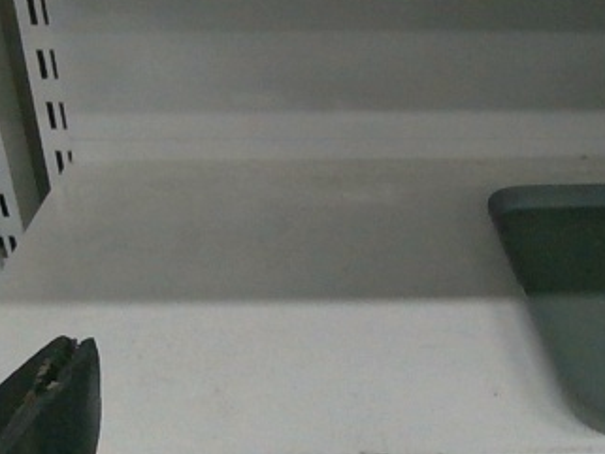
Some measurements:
nearer of the surface at (602, 377) and the surface at (511, 211) = surface at (602, 377)
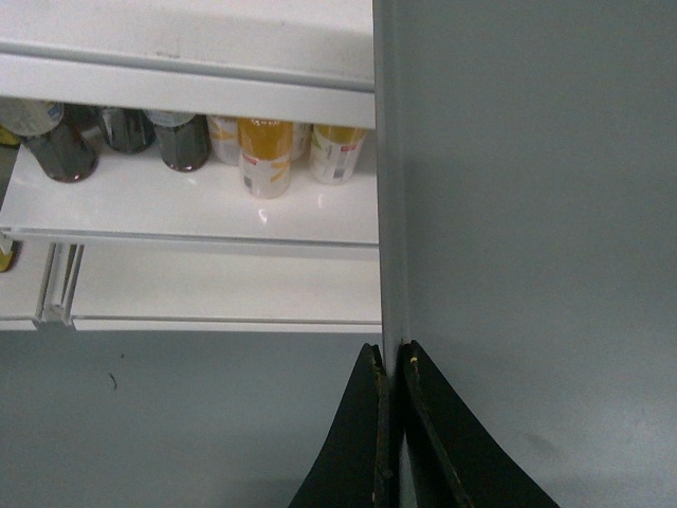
nearer of the surface at (573, 473) and the rim you see cans at pixel (266, 152) = surface at (573, 473)
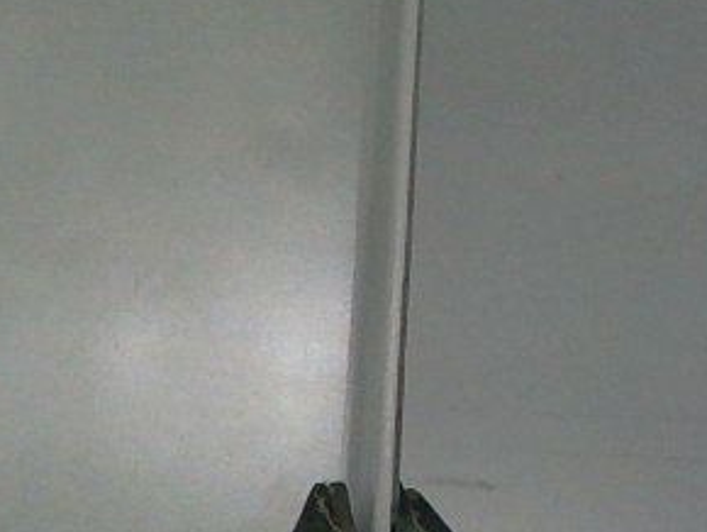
nearer of the surface at (103, 15) and the surface at (127, 467) = surface at (127, 467)
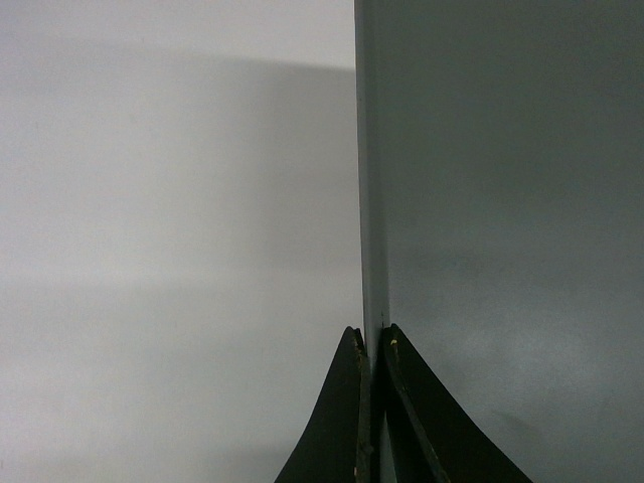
nearer of the checkout at pixel (152, 253) and the surface at (334, 451) = surface at (334, 451)
